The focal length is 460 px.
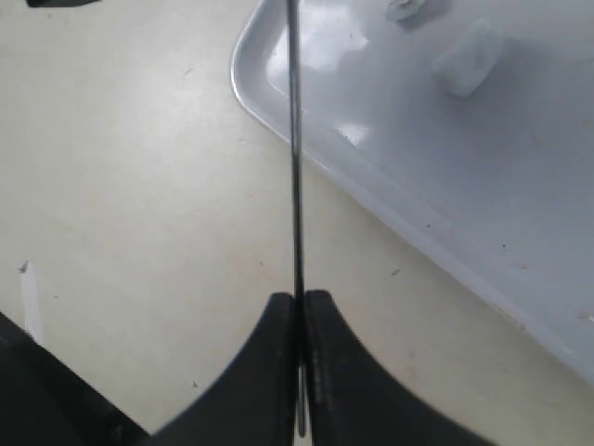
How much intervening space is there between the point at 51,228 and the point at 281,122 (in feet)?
0.71

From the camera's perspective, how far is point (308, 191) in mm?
243

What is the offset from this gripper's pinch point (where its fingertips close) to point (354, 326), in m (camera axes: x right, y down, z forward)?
(0.028, 0.027, 0.108)

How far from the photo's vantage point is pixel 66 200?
0.34m

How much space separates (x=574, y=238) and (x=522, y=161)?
0.04 metres

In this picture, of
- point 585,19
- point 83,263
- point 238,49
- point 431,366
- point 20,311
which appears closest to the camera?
point 585,19

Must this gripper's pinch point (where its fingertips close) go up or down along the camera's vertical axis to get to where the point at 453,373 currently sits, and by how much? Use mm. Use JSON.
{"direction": "down", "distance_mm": 42}

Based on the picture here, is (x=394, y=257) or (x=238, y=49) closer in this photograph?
(x=394, y=257)

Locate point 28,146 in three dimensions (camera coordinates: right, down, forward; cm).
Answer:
(-21.3, -4.6, 36.8)

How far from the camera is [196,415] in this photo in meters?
0.07

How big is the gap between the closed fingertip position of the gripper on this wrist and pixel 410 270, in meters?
0.11

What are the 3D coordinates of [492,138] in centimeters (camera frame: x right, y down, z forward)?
(8.5, -2.8, 19.8)

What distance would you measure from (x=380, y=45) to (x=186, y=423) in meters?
0.20

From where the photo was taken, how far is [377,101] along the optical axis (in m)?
0.22

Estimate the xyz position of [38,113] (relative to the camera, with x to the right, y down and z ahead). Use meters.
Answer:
(-0.201, -0.071, 0.362)

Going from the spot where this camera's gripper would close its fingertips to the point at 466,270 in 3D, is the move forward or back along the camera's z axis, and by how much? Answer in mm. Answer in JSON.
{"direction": "forward", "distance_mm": 80}

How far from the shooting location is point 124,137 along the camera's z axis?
12.33 inches

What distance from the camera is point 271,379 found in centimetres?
7.7

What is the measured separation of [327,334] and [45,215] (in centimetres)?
32.9

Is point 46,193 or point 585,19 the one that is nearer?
point 585,19

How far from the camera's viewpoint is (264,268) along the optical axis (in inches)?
10.06

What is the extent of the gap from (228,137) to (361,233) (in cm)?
10.0

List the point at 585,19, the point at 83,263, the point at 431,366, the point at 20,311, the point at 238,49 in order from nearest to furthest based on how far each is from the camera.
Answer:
the point at 585,19, the point at 431,366, the point at 238,49, the point at 83,263, the point at 20,311

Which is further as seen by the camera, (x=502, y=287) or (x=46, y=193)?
(x=46, y=193)

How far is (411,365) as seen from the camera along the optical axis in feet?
0.70

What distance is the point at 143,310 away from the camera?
30.1 centimetres
